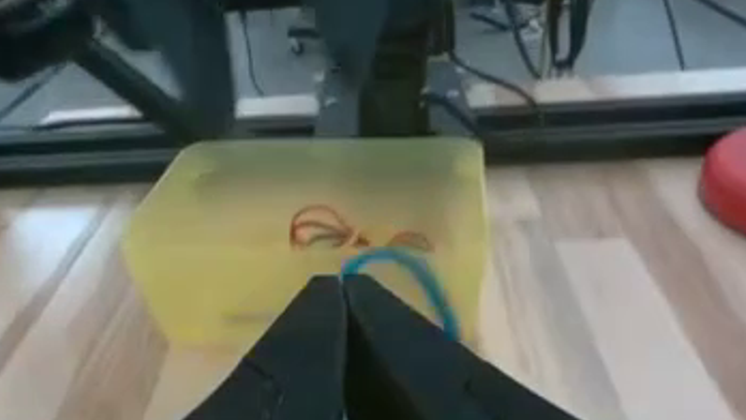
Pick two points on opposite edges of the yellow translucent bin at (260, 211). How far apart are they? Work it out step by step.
True span ~ 17.6 cm
Opposite edges: (123, 245), (487, 238)
Span in pixels = sqrt((487 - 123)**2 + (245 - 238)**2) = 364 px
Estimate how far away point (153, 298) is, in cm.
36.3
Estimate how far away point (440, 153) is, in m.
0.426
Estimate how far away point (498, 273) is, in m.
0.407
